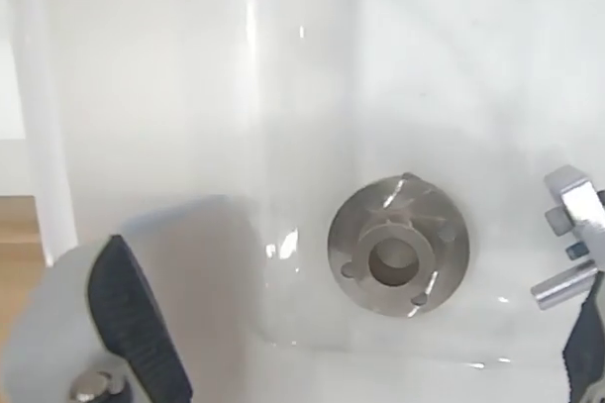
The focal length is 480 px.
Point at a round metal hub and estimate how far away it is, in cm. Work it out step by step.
Position in the image: (398, 246)
Opposite edges: (355, 193), (442, 302)
Span in the image = sqrt((442 - 355)**2 + (302 - 193)**2) = 139 px
Physical span ~ 5.3 cm
Depth = focal length * physical span / span in the image = 480 * 5.3 / 139 = 18.3 cm
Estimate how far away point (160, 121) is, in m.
0.141
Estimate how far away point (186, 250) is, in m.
0.159
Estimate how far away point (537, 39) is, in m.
0.161
